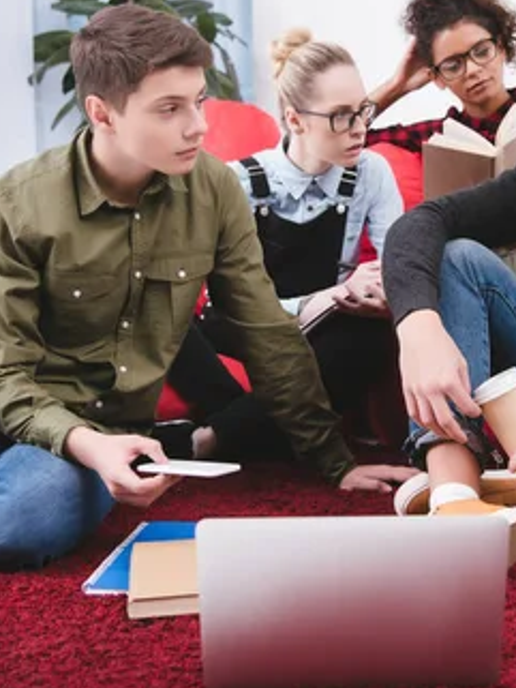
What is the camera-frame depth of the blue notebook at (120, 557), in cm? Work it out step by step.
Opposite edges: (88, 595), (179, 520)
Physical span parallel to the image plane ≈ 14.1 cm
Apparent span = √((179 − 88)² + (595 − 520)²) = 118 px
Focal length ≈ 1000 px
Depth = focal length × physical span ÷ apparent span = 1000 × 14.1 ÷ 118 = 119.5 cm
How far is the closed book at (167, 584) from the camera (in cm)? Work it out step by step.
Opposite edges: (162, 541), (162, 618)
Physical span parallel to the image plane ≈ 8.2 cm
Apparent span = 618 − 541 = 77 px
Depth = focal length × physical span ÷ apparent span = 1000 × 8.2 ÷ 77 = 106.5 cm
